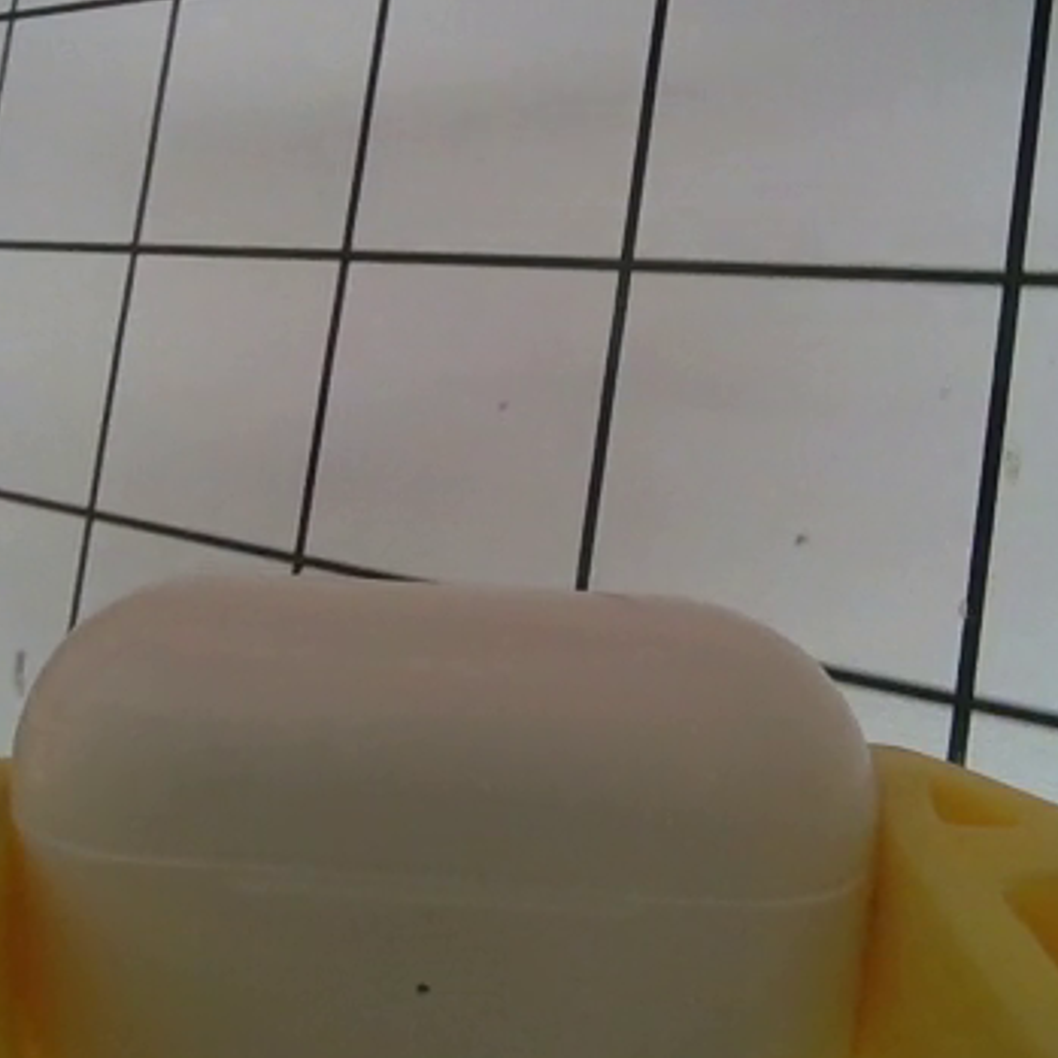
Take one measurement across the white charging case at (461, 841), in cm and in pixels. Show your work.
Physical size ~ 5.3 cm
Edge pixels: (22, 841), (871, 841)
Size in the image = 871 - 22 = 849 px
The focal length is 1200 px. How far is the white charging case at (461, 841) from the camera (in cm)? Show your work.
Distance = focal length * physical size / size in the image = 1200 * 5.3 / 849 = 7.5 cm
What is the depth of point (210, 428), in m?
0.417
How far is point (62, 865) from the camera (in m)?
0.075
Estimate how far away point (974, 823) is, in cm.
7.7
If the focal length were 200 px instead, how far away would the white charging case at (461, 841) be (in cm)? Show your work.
Distance = focal length * physical size / size in the image = 200 * 5.3 / 849 = 1.2 cm
